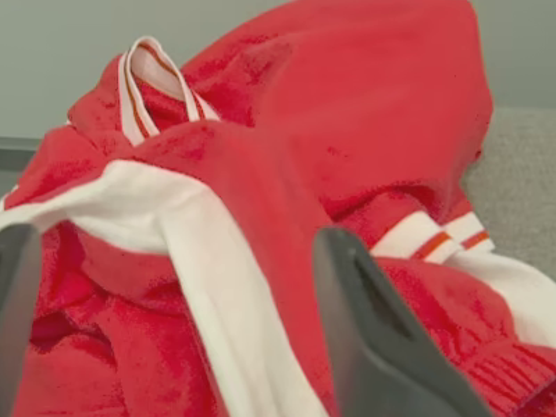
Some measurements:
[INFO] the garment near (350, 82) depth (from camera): 0.273 m
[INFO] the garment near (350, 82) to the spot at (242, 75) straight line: 0.067 m
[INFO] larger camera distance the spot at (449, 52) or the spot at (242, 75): The spot at (242, 75)
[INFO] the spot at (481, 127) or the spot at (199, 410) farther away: The spot at (481, 127)
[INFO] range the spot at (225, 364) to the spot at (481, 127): 0.150 m
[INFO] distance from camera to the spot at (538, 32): 0.610 m
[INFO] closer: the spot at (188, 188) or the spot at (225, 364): The spot at (225, 364)
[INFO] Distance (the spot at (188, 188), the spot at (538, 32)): 0.501 m
